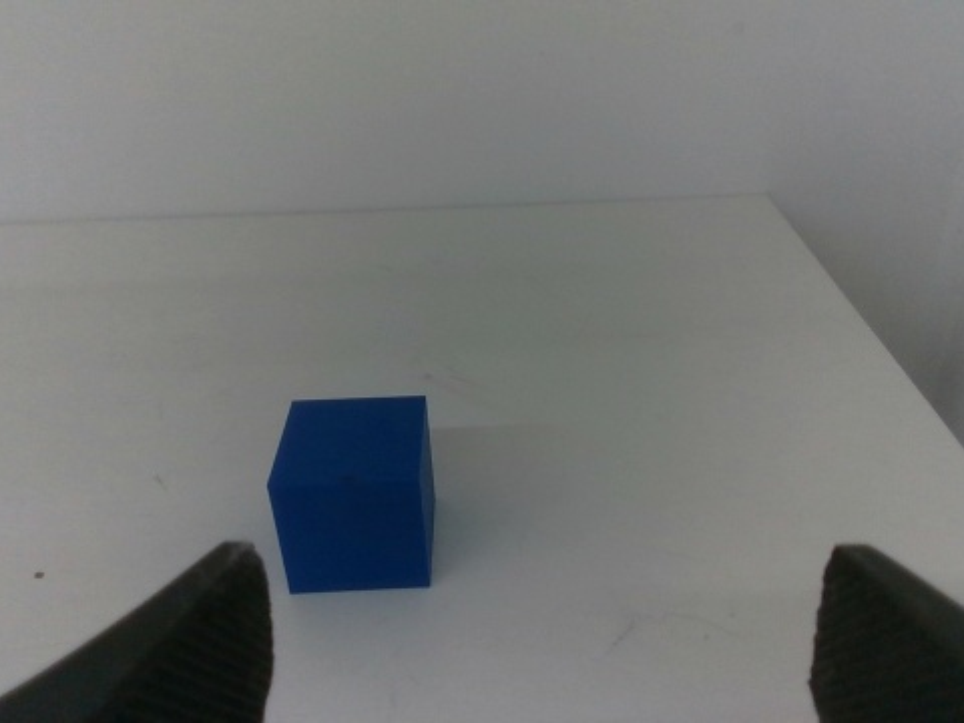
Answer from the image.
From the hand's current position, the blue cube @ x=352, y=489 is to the left.
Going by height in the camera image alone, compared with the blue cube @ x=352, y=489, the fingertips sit lower.
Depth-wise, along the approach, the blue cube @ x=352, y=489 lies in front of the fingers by 16.3 cm.
